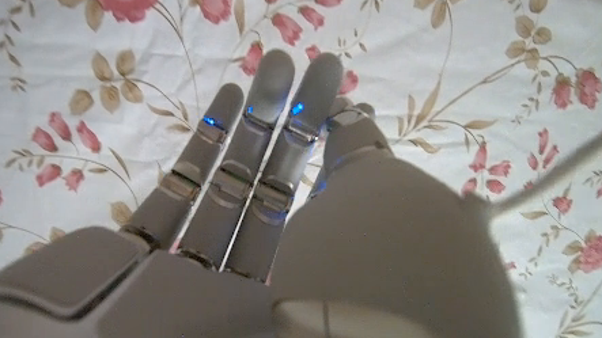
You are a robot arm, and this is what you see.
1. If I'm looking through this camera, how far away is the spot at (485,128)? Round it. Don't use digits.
thirty-five centimetres
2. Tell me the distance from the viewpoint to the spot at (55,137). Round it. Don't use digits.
twenty-three centimetres
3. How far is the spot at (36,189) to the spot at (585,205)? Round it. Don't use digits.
fifty-nine centimetres
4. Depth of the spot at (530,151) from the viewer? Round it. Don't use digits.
thirty-seven centimetres
